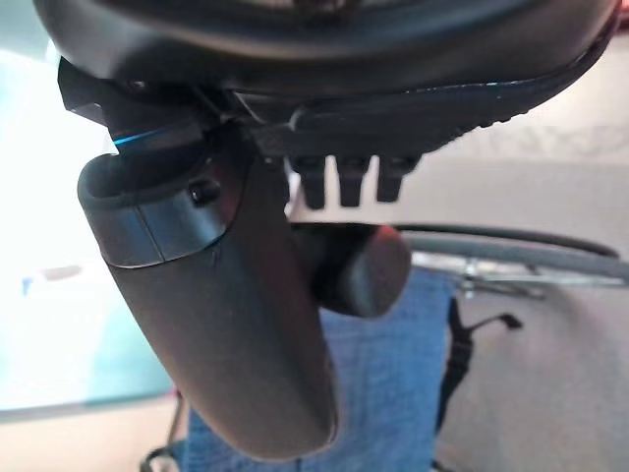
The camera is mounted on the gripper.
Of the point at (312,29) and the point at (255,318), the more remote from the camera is the point at (255,318).
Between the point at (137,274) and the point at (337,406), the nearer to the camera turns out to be the point at (137,274).
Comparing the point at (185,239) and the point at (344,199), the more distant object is the point at (344,199).
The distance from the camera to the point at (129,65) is 4.5 cm.
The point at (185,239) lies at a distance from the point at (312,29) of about 3.8 cm.
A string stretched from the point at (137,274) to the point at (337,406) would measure 6.2 cm.
